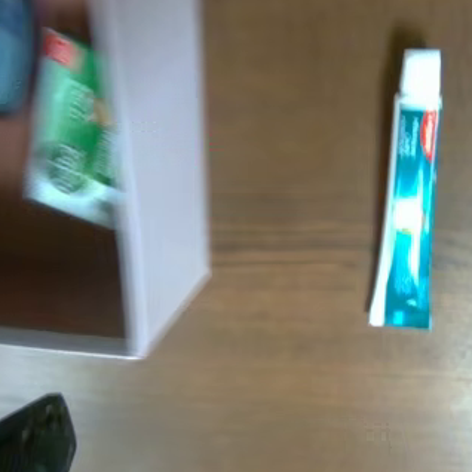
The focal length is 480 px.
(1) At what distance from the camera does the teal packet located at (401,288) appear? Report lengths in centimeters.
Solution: Estimated at 26.0 centimeters.
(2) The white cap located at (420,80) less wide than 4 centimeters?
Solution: Yes
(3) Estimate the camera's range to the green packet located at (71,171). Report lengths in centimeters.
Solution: 23.6 centimeters or so.
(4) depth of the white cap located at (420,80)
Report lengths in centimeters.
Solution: 21.7 centimeters.
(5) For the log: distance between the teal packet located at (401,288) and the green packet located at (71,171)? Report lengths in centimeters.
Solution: About 17.9 centimeters, straight-line.
